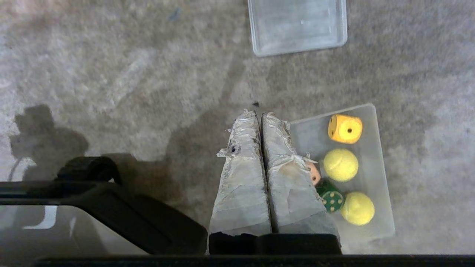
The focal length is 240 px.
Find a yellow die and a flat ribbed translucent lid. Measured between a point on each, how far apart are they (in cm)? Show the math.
Yellow die: at (345, 128), depth ≈ 45.1 cm
Flat ribbed translucent lid: at (297, 25), depth ≈ 47.6 cm
Gap across the image ≈ 22.4 cm
Depth gap = 47.6 - 45.1 = 2.5 cm
Straight-line distance = √(gap across the image² + depth gap²) = √(22.4² + 2.5²) = 22.5 cm
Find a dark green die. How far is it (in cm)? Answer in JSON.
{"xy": [331, 198], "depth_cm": 47.9}
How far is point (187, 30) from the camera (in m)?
0.488
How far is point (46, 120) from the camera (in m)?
0.538
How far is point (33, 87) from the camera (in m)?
0.526
